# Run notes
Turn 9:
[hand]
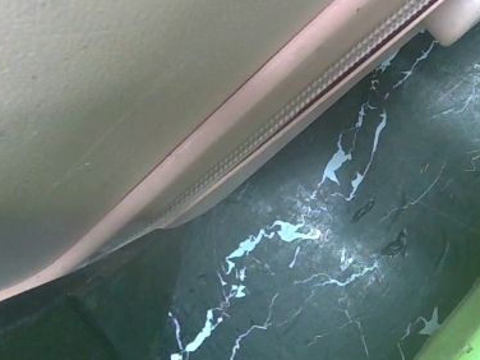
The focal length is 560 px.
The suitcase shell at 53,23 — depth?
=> 0.077m.
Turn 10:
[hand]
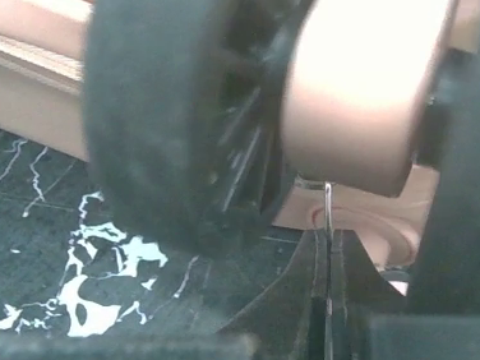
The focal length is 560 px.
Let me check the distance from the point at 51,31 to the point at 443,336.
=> 0.147m.
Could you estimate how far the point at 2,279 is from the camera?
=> 0.255m.
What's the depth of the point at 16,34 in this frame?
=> 0.162m.
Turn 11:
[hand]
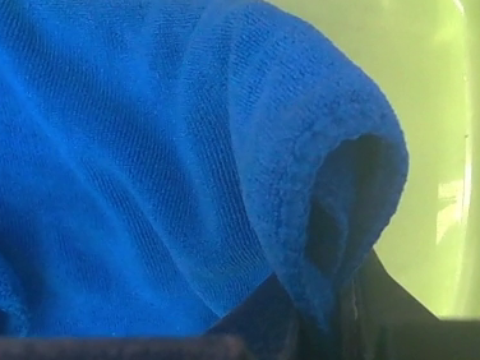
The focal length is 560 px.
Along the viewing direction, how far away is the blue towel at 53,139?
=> 0.187m.
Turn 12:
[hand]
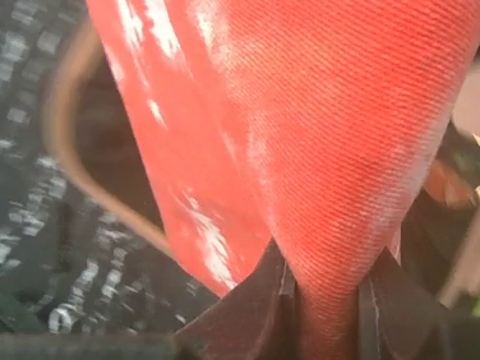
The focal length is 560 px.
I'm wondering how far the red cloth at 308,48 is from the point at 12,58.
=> 0.768m.
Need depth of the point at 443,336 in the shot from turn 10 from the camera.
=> 0.032m.
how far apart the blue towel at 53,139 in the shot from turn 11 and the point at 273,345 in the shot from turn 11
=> 0.135m.
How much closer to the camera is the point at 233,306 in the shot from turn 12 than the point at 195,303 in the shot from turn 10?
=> 0.150m.
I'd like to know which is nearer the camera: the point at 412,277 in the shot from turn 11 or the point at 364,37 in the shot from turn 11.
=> The point at 364,37 in the shot from turn 11.
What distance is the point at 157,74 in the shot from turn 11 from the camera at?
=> 0.173m.
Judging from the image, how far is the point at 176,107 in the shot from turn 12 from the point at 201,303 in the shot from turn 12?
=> 0.410m.
